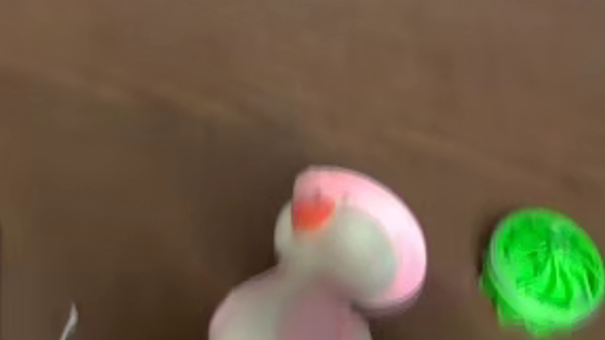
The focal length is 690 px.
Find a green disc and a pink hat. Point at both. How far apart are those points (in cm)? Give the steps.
Green disc: pixel (542, 281), depth ≈ 29.4 cm
Pink hat: pixel (340, 184), depth ≈ 28.3 cm
Offset in the image plane ≈ 9.8 cm
Depth offset = 29.4 − 28.3 = 1.1 cm
Distance = √(offset in the image plane² + depth offset²) = √(9.8² + 1.1²) = 9.9 cm
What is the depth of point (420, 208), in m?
0.337
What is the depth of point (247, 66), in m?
0.378
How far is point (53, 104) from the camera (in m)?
0.344
